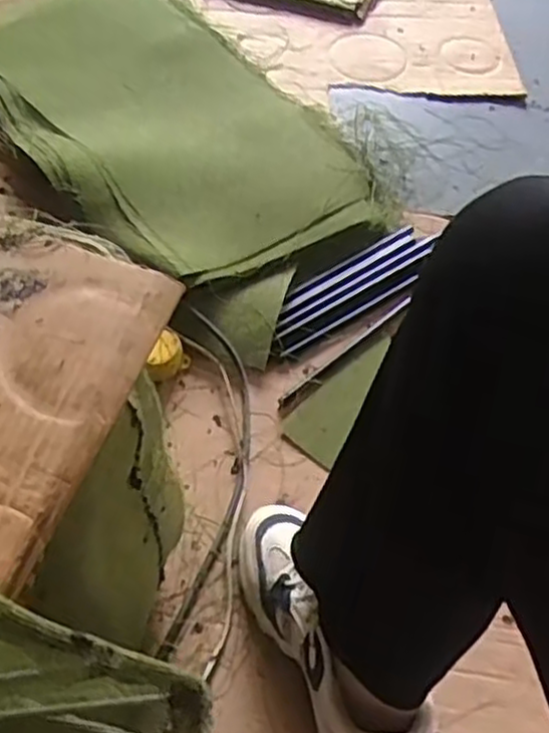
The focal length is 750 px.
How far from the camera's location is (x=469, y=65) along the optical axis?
1.135m

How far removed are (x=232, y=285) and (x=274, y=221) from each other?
10.4cm

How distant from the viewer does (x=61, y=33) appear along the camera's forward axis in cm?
103.1

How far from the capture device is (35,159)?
88.9 cm

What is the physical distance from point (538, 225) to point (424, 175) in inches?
26.89

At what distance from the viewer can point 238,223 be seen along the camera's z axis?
874 mm

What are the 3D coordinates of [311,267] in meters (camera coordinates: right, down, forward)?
(0.044, -0.117, 0.889)

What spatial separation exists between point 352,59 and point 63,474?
93.5 cm

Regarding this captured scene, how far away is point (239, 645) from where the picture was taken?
2.229 feet

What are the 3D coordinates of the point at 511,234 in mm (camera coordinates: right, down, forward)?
(116, -65, 369)

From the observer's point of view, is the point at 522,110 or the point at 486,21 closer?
the point at 522,110

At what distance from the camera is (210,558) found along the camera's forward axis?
70.9cm

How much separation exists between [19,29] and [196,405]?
2.070 feet

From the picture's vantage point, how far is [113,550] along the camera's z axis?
550mm

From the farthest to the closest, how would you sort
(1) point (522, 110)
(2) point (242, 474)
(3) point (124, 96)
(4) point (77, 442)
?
(1) point (522, 110)
(3) point (124, 96)
(2) point (242, 474)
(4) point (77, 442)

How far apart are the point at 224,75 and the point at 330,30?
0.228 metres

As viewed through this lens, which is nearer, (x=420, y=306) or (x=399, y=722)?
(x=420, y=306)

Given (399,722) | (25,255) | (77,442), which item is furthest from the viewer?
(399,722)

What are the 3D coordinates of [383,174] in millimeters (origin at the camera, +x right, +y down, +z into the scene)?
(146, -257, 1003)

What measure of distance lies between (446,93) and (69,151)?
567mm

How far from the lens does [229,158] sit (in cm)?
93.2

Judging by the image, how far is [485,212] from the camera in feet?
1.220

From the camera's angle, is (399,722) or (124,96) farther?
(124,96)
